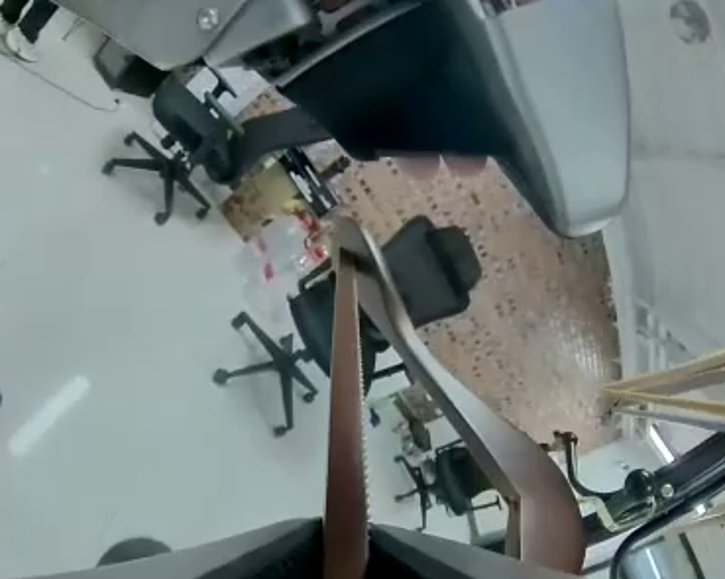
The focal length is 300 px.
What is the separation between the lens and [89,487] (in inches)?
32.65

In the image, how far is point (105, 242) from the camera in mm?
1654

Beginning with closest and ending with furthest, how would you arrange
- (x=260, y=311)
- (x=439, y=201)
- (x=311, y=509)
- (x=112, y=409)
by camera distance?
1. (x=112, y=409)
2. (x=311, y=509)
3. (x=260, y=311)
4. (x=439, y=201)

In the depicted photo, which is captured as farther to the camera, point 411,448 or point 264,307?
point 411,448

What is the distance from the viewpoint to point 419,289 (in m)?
2.43

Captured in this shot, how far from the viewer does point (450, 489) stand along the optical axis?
3007 mm

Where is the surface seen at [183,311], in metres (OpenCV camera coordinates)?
(-1.293, 0.108, 1.989)

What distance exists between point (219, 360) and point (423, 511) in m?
3.63

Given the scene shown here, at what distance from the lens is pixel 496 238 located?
3.87 m

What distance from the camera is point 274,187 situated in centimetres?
317.4

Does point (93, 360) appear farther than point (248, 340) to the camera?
No

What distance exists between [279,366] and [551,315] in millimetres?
3979

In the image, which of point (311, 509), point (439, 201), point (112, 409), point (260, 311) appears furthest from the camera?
point (439, 201)

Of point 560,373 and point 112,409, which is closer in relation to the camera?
point 112,409

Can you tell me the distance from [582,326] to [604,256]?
1.14 metres

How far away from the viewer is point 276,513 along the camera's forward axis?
1.63m

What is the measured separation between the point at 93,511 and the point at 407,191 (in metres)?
4.05

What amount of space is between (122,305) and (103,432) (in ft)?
2.67

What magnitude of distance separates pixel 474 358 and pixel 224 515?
4.15 m

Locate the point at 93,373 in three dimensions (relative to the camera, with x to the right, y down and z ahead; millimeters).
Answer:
(-1385, 355, 1169)

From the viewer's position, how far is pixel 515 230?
3811 millimetres

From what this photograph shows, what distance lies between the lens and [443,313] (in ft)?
8.02

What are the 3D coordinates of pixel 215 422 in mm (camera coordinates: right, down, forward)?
(-972, 839, 1689)
